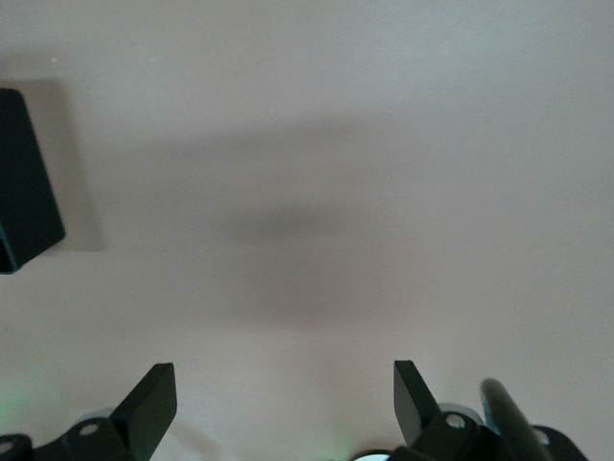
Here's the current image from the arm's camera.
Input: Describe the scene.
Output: The photo shows a plain, pale grey surface with soft, blurry shadows across it. A dark block-like object sticks in from the left edge, and black gripper parts show along the bottom. There are faint greenish tints near the bottom of the surface.
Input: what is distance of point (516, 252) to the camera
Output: 479 mm.
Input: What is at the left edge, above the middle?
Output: A dark block-like object
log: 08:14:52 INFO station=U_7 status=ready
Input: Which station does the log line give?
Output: The log line gives station U_7.
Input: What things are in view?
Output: A pale surface, a dark block-like object and black gripper parts with screws are in view.
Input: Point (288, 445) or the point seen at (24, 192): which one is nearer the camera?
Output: The point seen at (24, 192).
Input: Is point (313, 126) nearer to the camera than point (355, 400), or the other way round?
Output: Point (313, 126).
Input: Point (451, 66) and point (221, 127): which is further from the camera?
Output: Point (221, 127).
